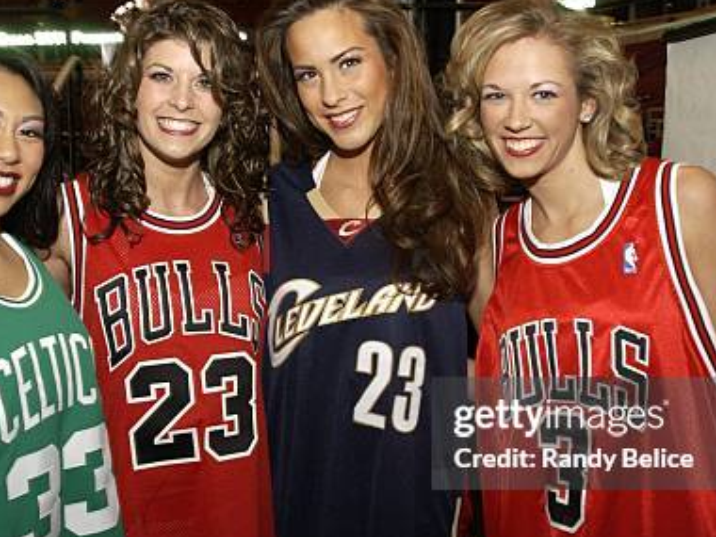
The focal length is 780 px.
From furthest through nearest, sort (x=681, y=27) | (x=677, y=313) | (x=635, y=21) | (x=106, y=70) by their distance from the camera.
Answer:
1. (x=635, y=21)
2. (x=681, y=27)
3. (x=106, y=70)
4. (x=677, y=313)

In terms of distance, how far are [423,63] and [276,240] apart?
0.58 metres

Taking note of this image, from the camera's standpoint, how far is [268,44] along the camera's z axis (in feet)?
6.75

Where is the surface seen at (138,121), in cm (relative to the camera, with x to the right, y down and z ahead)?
(-53, -36, 190)

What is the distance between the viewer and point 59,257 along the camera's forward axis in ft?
6.09

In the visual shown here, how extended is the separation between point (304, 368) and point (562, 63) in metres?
0.90

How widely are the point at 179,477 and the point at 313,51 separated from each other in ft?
3.48

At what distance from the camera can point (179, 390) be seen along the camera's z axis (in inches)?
69.8

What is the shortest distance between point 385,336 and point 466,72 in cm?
63

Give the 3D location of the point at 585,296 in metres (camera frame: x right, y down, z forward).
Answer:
(0.49, 0.06, 1.70)

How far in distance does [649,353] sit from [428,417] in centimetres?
51

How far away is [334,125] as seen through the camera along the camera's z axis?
1902 mm

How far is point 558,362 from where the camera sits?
1709 mm

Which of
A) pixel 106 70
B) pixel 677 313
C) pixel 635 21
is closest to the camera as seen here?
pixel 677 313

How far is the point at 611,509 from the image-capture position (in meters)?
1.70

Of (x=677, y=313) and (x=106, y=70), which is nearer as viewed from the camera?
(x=677, y=313)

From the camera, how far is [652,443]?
1.68 m

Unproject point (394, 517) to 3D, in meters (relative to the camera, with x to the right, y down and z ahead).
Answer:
(0.09, 0.59, 1.83)

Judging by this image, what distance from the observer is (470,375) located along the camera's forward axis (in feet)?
6.51

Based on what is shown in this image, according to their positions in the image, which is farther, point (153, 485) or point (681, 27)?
point (681, 27)

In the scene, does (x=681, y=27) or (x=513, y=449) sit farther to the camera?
(x=681, y=27)

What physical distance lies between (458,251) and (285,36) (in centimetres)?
71

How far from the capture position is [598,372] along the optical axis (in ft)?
5.50
